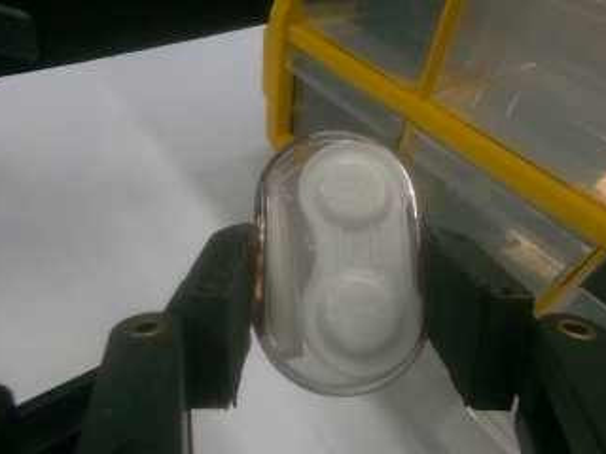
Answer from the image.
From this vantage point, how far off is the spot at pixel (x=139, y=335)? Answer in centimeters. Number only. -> 6.3
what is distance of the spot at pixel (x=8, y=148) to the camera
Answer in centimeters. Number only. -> 35.4
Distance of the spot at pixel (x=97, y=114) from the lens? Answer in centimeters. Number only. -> 39.9
